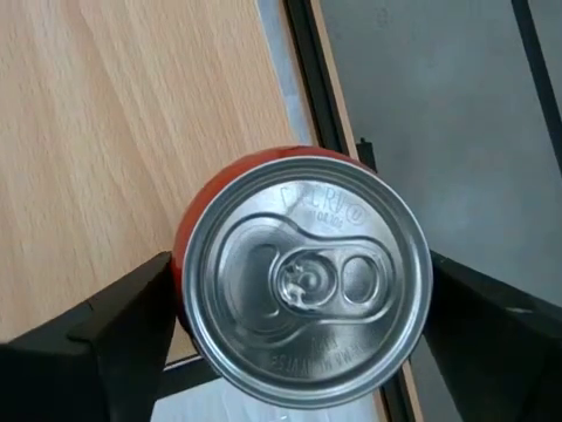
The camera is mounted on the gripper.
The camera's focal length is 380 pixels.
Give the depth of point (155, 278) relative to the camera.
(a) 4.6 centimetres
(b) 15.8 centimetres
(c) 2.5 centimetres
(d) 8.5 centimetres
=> (d) 8.5 centimetres
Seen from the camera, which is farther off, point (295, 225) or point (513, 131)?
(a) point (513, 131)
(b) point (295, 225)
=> (a) point (513, 131)
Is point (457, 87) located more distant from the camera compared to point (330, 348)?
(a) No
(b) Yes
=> (b) Yes
